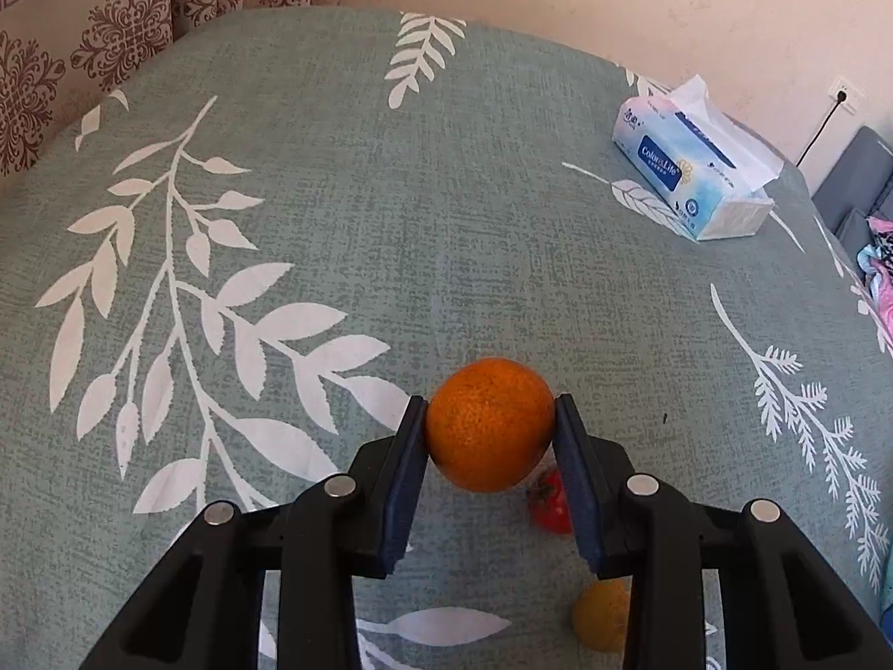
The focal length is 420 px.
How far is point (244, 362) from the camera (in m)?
0.14
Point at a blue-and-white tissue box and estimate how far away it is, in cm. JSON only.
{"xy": [706, 167], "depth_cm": 25.6}
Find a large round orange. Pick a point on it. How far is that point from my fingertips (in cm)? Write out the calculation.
Where the fingertips would meet: at (490, 409), depth ~ 13.1 cm
Large round orange: at (489, 423), depth ~ 10.2 cm
Forward = object depth - fingertip depth = 10.2 - 13.1 = -2.9 cm
Right of the fingertips ~ 0.0 cm
Down from the fingertips ~ -0.4 cm
Total distance = sqrt(forward**2 + right**2 + down**2) = sqrt((-2.9)**2 + 0.0**2 + (-0.4)**2) = 2.9 cm
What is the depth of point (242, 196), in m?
0.18
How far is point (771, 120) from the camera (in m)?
1.01
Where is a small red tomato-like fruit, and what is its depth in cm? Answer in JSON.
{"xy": [549, 511], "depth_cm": 12.9}
